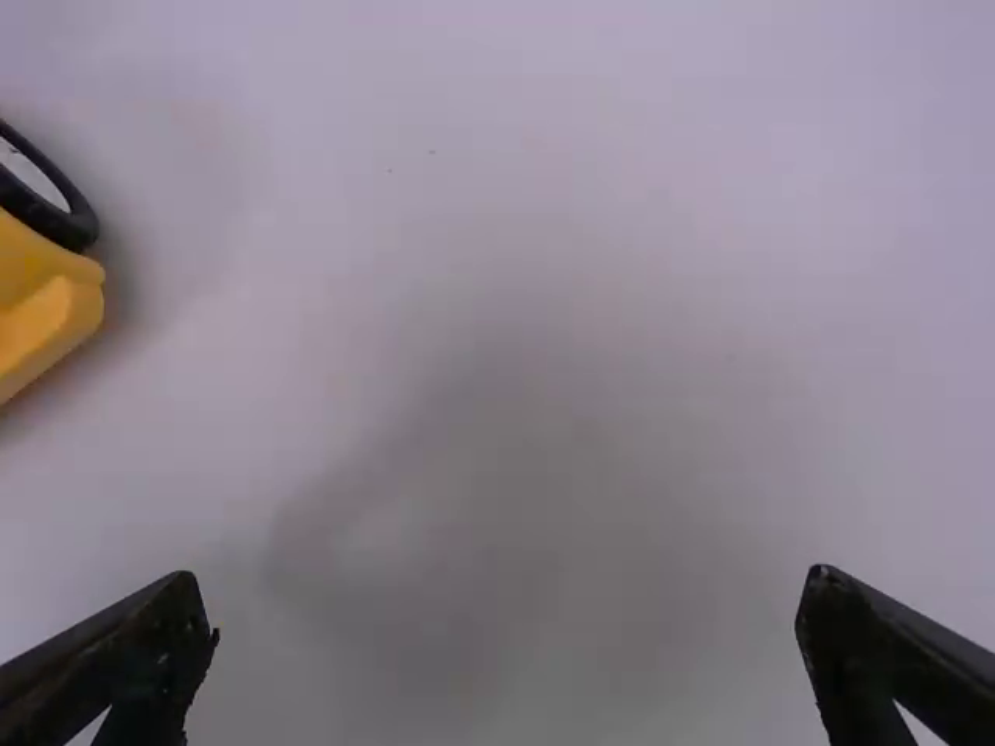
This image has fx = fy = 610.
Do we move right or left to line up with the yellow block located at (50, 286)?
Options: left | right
left
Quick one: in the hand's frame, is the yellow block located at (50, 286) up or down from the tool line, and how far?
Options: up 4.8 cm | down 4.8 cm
up 4.8 cm
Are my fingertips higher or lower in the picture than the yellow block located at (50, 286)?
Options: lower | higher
lower
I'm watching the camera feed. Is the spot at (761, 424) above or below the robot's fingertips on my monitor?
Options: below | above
above
